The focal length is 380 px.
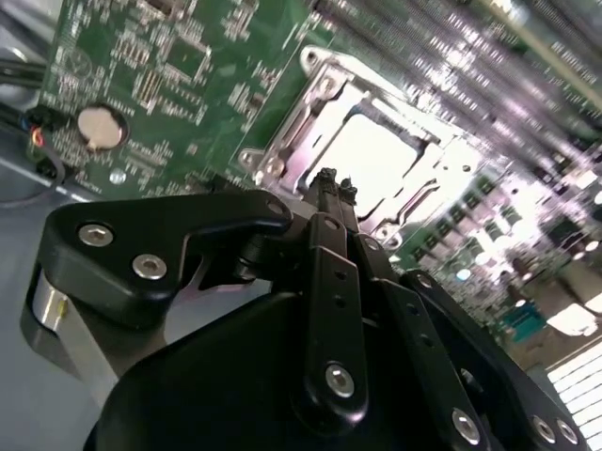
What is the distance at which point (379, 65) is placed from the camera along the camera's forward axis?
0.522ft

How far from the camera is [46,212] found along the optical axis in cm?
17.5

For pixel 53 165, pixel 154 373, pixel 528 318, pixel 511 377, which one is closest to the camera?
pixel 154 373

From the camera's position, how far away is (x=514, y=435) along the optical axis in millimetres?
76

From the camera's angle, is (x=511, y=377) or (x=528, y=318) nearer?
(x=511, y=377)

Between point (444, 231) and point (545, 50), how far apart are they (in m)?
0.095

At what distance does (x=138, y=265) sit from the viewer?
0.232 feet

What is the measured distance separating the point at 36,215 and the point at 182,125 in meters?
0.079

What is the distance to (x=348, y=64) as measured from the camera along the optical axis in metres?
0.159

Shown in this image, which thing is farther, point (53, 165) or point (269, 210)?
point (53, 165)

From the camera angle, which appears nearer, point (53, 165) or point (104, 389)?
point (104, 389)

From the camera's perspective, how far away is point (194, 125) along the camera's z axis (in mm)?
177

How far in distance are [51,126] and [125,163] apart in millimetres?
35

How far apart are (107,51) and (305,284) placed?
142 millimetres

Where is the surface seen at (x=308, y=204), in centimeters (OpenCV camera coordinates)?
(0.3, -0.7, 13.9)

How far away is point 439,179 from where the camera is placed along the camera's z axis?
7.26 inches

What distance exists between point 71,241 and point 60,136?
0.144 meters

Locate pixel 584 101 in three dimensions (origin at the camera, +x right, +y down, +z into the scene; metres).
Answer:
(0.129, -0.055, 0.166)

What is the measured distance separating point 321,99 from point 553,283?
0.569 ft

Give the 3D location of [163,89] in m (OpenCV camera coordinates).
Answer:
(-0.062, -0.061, 0.168)

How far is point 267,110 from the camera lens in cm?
17.3

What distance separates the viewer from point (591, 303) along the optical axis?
0.655 feet

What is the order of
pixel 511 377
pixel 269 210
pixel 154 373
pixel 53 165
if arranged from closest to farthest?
pixel 154 373 → pixel 511 377 → pixel 269 210 → pixel 53 165
